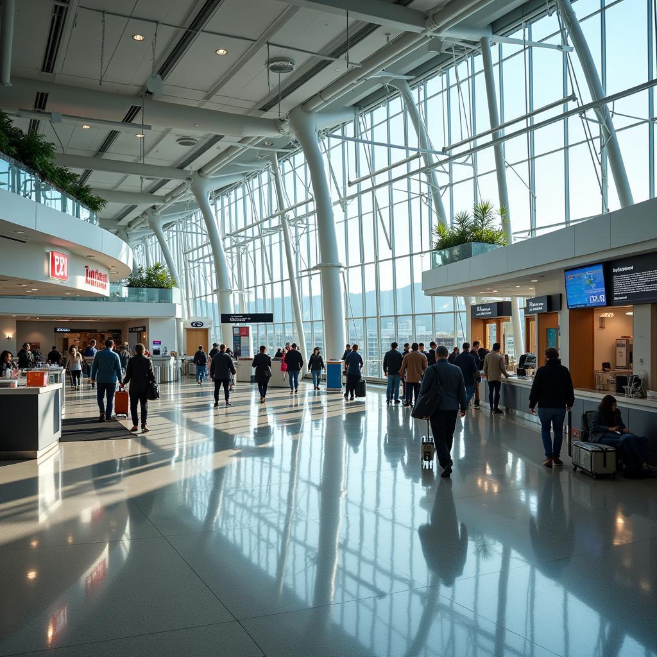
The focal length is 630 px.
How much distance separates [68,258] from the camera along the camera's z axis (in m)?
16.8

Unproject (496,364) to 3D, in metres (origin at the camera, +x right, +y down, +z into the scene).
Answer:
(3.73, 0.79, 14.03)

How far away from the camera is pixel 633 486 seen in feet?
23.8

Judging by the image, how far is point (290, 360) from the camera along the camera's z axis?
790 inches

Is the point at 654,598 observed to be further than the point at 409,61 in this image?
No

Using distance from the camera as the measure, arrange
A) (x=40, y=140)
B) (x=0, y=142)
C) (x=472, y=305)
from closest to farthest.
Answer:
(x=0, y=142), (x=40, y=140), (x=472, y=305)

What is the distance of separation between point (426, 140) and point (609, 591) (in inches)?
730

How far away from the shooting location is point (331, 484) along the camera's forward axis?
736cm

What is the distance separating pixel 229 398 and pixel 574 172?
11349 millimetres

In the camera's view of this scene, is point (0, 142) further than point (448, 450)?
Yes

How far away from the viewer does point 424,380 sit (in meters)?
7.96

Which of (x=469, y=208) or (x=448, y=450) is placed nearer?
(x=448, y=450)

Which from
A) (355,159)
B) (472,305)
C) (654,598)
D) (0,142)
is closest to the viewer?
(654,598)

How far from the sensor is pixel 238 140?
25.2 meters

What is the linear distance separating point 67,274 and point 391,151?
12741 mm

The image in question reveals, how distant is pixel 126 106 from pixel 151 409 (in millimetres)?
9517

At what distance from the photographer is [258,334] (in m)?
36.1

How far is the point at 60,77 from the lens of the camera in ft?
59.5

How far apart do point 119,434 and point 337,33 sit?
11.3 metres

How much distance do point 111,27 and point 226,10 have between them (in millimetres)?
2968

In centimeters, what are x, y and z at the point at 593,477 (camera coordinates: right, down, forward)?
(321, 180, 764)

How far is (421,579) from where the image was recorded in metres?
4.40

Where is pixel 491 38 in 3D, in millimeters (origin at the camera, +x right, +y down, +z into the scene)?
(3963, -7075, 15391)
